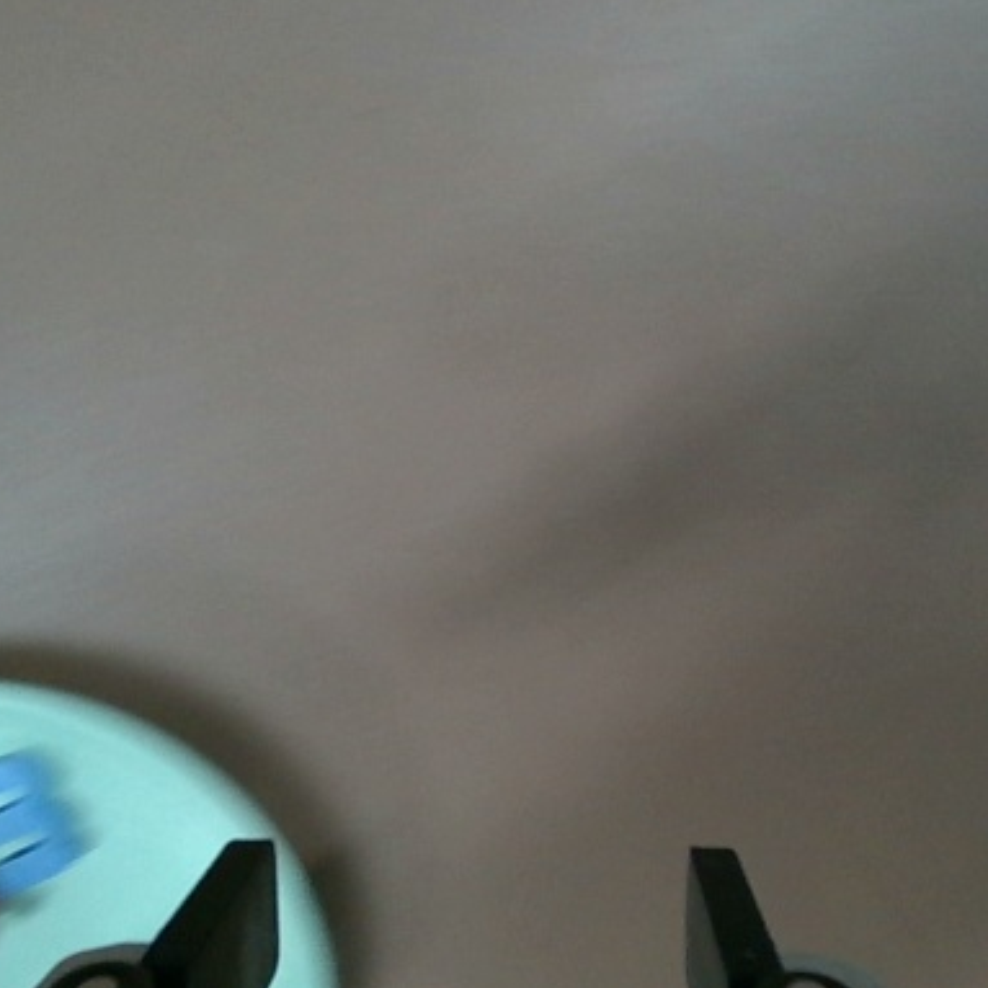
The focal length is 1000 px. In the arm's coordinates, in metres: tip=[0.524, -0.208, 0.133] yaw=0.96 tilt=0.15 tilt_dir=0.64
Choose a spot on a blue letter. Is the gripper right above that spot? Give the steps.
Blue letter: at (16, 821)
Where the gripper would land: (444, 685)
Error right in the picture ~ -0.122 m
Error up in the picture ~ -0.030 m
Picture right, in the arm's axes = (cos(yaw), sin(yaw)) = (cos(0.96), sin(0.96)) = (0.574, 0.819)
Picture up, in the arm's axes = (-sin(yaw), cos(yaw)) = (-0.819, 0.574)
Move = error right * picture right + error up * picture up = -0.122 * (0.574, 0.819) + (-0.030) * (-0.819, 0.574) = (-0.045, -0.117) m
Goal = tip + move = (0.524, -0.208) + (-0.045, -0.117) = (0.479, -0.325) m
Length of the move = sqrt((-0.045)**2 + (-0.117)**2) = 0.125 m
Lined up (within 0.02 m)? 0.125 >= 0.02, so no
